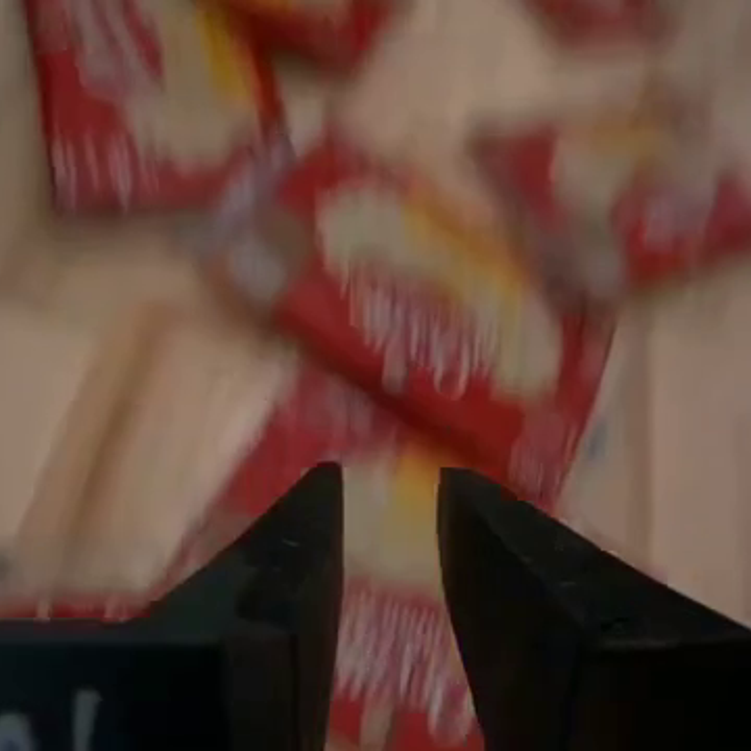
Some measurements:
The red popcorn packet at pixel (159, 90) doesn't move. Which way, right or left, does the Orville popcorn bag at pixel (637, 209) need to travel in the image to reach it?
Left
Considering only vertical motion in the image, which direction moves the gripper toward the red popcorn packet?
Up
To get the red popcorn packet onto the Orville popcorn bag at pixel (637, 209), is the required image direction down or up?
Down
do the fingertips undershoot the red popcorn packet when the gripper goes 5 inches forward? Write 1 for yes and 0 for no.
1
